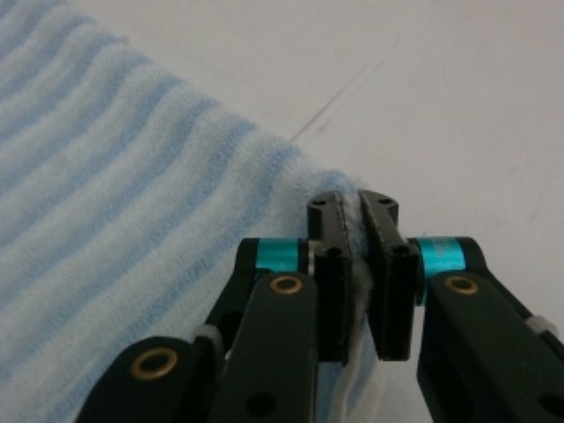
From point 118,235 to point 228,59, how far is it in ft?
0.309

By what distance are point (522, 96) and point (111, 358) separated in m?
0.169

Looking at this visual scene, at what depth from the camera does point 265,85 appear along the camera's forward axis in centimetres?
15.8

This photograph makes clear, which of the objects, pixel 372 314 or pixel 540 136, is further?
pixel 540 136

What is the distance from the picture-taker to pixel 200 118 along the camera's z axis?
0.134 meters

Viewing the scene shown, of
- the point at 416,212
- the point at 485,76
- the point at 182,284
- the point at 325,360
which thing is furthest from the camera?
the point at 485,76

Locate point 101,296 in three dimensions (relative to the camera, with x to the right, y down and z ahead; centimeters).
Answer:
(-4.6, 2.2, 10.2)

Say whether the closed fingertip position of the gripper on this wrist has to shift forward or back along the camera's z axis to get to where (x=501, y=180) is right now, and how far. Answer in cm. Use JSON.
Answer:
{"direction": "forward", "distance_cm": 1.9}

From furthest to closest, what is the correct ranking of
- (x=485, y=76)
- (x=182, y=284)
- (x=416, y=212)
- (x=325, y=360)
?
1. (x=485, y=76)
2. (x=416, y=212)
3. (x=182, y=284)
4. (x=325, y=360)

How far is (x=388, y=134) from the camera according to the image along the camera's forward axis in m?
0.142

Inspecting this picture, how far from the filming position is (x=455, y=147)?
13.8 centimetres

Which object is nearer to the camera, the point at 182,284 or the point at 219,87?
the point at 182,284

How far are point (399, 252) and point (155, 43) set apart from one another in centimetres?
15.1

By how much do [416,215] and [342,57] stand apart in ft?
0.261

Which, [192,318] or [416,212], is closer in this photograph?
[192,318]

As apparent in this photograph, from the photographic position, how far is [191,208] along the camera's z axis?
0.115 metres

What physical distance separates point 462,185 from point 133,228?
0.356 feet

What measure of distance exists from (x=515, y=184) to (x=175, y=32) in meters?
0.156

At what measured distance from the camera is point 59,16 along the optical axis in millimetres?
177

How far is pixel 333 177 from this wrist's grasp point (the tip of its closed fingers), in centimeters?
2.0

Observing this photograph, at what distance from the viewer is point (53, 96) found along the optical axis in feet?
0.511

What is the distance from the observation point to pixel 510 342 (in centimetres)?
5.3

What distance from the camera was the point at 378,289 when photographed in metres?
0.083

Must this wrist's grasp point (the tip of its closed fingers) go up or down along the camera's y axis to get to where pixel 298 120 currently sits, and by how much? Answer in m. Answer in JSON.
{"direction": "up", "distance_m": 0.044}

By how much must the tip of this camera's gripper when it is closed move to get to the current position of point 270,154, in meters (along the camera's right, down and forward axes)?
(-0.020, -0.026, 0.008)

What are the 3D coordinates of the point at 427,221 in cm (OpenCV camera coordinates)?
(4.9, 0.3, 12.5)

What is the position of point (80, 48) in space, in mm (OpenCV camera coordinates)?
(-85, -69, 168)
